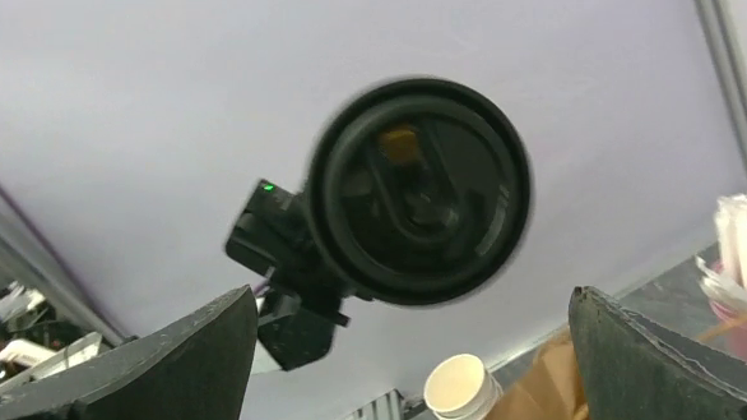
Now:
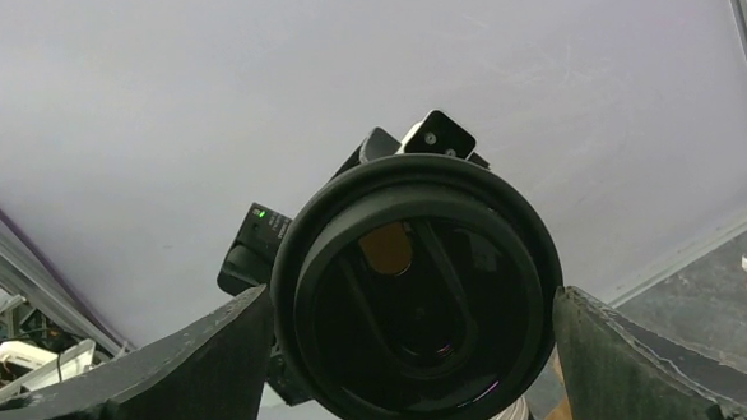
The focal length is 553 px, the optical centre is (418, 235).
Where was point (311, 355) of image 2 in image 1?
moved
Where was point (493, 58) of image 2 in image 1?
[479, 75]
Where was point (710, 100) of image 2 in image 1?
[683, 117]
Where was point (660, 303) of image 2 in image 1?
[636, 308]
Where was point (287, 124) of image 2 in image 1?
[286, 133]
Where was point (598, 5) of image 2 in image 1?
[576, 28]
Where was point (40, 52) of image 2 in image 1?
[62, 64]
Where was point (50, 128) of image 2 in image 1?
[68, 133]
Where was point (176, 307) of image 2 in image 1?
[178, 303]
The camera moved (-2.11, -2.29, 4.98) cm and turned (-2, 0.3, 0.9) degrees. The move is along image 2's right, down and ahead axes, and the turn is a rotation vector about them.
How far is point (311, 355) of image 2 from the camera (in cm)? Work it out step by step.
In image 1: it moved, so can't triangulate
Depth ≈ 15.9 cm
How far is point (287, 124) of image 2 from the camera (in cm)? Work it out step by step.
In image 1: (286, 133)
Lens distortion: small
With the camera's turn undone = (286, 133) rotated by (2, -0.3, -0.9) degrees = (280, 115)
Parallax in y = 115 − 124 = -9 px, too small to triangulate
Depth ≈ 71.9 cm
